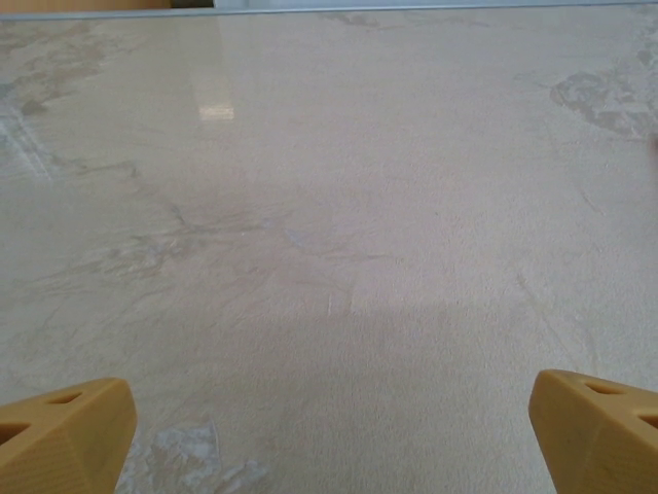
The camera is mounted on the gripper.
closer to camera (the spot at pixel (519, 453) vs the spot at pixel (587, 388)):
The spot at pixel (587, 388)
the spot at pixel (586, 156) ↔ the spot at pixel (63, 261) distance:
29.9 cm
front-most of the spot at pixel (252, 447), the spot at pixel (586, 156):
The spot at pixel (252, 447)
